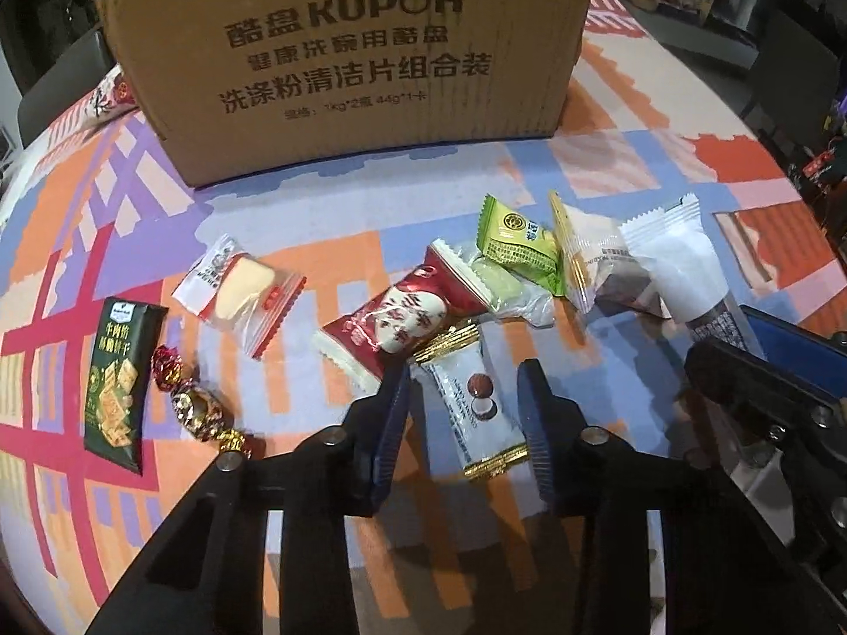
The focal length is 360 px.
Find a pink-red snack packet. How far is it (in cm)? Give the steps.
Location: (439, 293)
Edges: (340, 368), (470, 268)
Size in the image = sqrt((470 - 340)**2 + (368 - 268)**2) = 164 px
Physical size ~ 6.4 cm
Depth = focal length * physical size / size in the image = 360 * 6.4 / 164 = 14.0 cm
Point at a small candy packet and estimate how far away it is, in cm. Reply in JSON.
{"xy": [232, 290], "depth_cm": 13.6}
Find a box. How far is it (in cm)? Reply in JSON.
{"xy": [310, 21], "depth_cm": 11.2}
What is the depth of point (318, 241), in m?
0.161
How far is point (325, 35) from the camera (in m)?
0.120
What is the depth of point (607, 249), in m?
0.127
